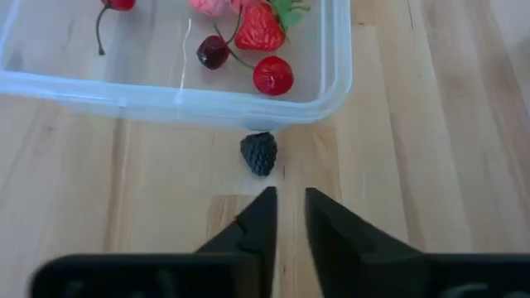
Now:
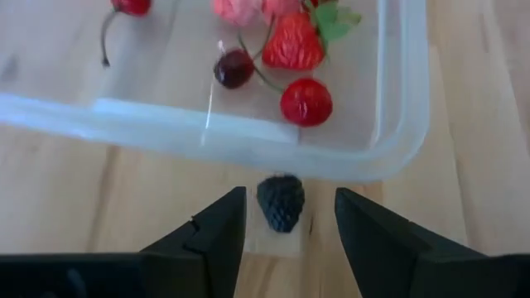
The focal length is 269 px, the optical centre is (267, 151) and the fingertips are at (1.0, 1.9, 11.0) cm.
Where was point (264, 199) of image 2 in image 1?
[247, 150]
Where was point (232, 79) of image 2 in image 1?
[212, 60]
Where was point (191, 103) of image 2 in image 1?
[178, 83]
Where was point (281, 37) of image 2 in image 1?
[249, 24]
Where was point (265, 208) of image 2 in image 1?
[248, 157]
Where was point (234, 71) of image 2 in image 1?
[214, 54]
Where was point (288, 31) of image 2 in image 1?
[254, 19]
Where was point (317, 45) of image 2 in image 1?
[279, 30]
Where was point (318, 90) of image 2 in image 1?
[282, 66]
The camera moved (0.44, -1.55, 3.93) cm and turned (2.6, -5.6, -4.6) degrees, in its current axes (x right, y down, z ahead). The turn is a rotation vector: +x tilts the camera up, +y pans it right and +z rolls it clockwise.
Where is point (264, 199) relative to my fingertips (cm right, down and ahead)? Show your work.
Match in image 1: (247, 150)
Lens distortion: small
With the camera's turn undone = (247, 150) rotated by (-2.6, 5.6, 4.6) degrees = (273, 162)
Shift in y = 162 - 199 = -37 px
Pixels from centre = 162 - 151 = 11 px
Depth = (focal length * move down - pixels from centre * move ahead) / shift = (269 * (-1.55) - 11 * 3.93) / (-37) = (-416.95 - 43.23) / (-37) = -460.18 / (-37) = 12.4 cm
Right of the camera = (x - centre x) * depth / focal length = (264 - 267) * 12.4 / 269 = -0.1 cm
Down from the camera = (y - centre y) * depth / focal length = (199 - 151) * 12.4 / 269 = 2.2 cm
Offset = (right, down, depth) - fingertips = (-0.1, 2.2, 12.4) - (1.0, 1.9, 11.0) = (-1.1, 0.3, 1.4) cm
Between the fingers? maybe
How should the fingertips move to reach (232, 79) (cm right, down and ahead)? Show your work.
Match in image 1: (212, 60)
Lens distortion: small
With the camera's turn undone = (212, 60) rotated by (-2.6, 5.6, 4.6) degrees = (246, 72)
Shift in x = 246 - 232 = 14 px
Pixels from centre = 246 - 267 = -21 px
Depth = (focal length * move right - pixels from centre * move ahead) / shift = (269 * 0.44 - (-21) * 3.93) / 14 = (118.36 - (-82.53)) / 14 = 200.89 / 14 = 14.3 cm
Right of the camera = (x - centre x) * depth / focal length = (232 - 267) * 14.3 / 269 = -1.9 cm
Down from the camera = (y - centre y) * depth / focal length = (79 - 151) * 14.3 / 269 = -3.8 cm
Offset = (right, down, depth) - fingertips = (-1.9, -3.8, 14.3) - (1.0, 1.9, 11.0) = (-2.9, -5.7, 3.3) cm
Between the fingers? no
